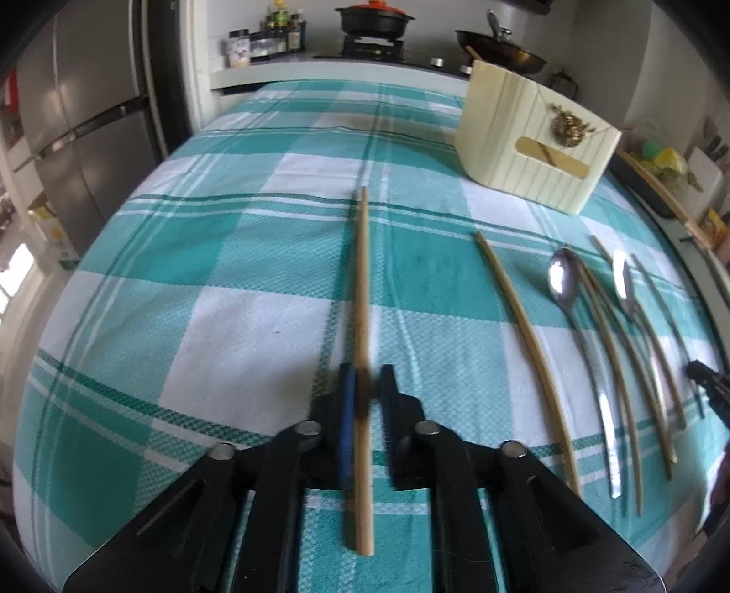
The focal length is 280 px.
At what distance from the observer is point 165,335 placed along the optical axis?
127 millimetres

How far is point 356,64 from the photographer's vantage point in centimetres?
48.7

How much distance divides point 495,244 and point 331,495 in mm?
198

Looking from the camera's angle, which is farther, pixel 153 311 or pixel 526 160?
pixel 526 160

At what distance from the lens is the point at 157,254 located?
16.2 centimetres

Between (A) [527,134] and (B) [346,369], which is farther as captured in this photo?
(A) [527,134]

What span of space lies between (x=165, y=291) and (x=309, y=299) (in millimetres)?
94

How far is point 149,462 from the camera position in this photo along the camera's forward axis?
0.282 ft

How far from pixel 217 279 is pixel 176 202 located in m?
0.117

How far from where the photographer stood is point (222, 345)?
0.422 ft

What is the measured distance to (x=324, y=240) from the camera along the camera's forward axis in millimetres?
181

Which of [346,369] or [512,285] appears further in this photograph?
[512,285]

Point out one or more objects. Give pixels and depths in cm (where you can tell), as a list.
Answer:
- cream ribbed utensil holder (534, 141): 20.5 cm
- fridge (69, 137)
- wooden chopstick (363, 283): 15.8 cm

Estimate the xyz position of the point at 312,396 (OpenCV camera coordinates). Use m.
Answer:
(-0.023, 0.045, 0.120)

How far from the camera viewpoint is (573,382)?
13.2 centimetres

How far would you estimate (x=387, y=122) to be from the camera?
0.345 meters

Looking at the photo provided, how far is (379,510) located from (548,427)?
0.097m

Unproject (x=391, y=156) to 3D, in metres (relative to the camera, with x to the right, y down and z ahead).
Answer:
(0.029, -0.148, 0.272)
